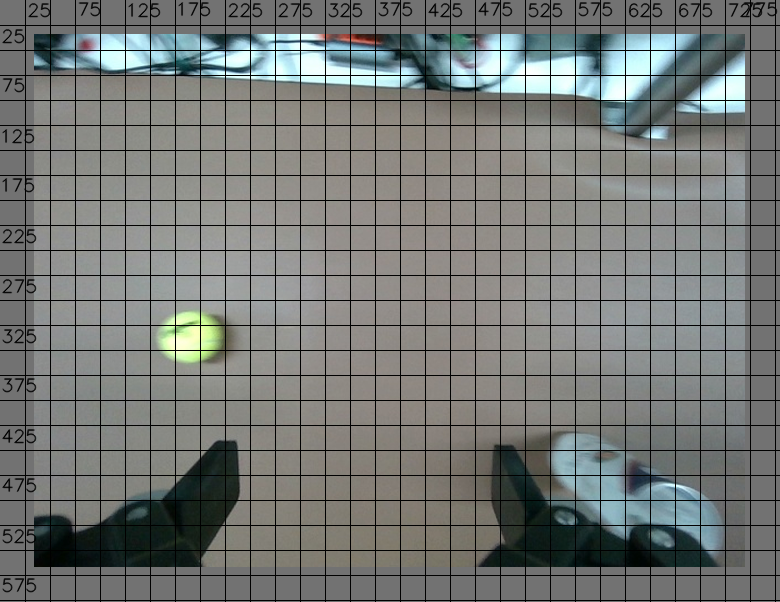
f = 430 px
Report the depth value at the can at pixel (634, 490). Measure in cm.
about 40.3 cm
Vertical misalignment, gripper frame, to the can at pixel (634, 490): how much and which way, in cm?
down: 13.3 cm
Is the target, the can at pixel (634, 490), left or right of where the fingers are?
right
